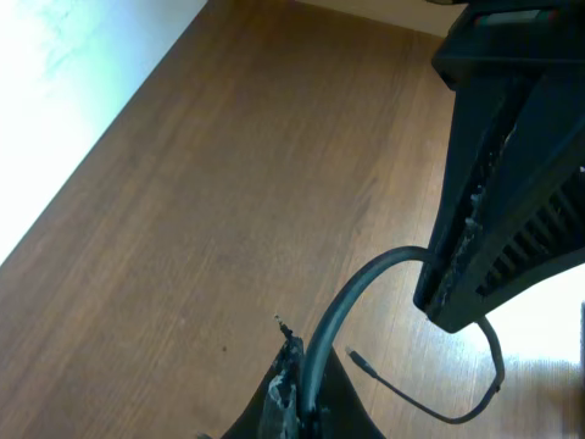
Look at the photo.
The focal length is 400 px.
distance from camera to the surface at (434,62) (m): 0.142
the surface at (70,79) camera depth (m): 0.542
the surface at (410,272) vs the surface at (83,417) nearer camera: surface at (83,417)
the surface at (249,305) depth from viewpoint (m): 0.494
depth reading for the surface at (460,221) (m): 0.116
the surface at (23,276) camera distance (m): 0.517
